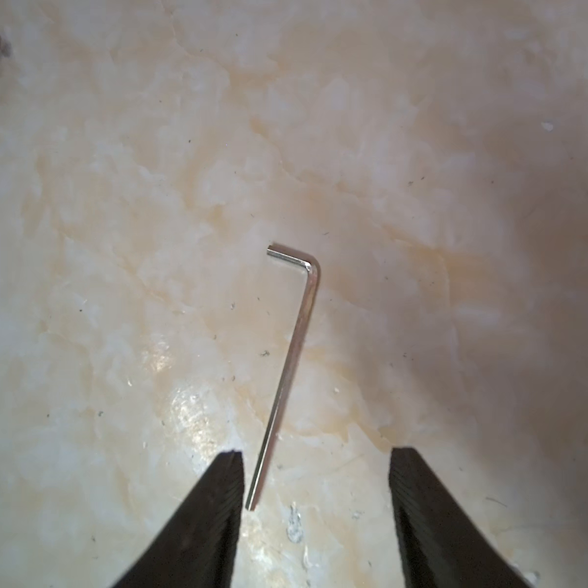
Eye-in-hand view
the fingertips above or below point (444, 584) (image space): above
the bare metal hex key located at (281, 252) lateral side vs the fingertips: left
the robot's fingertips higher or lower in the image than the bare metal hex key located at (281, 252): lower
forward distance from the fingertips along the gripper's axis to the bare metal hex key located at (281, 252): 5 inches
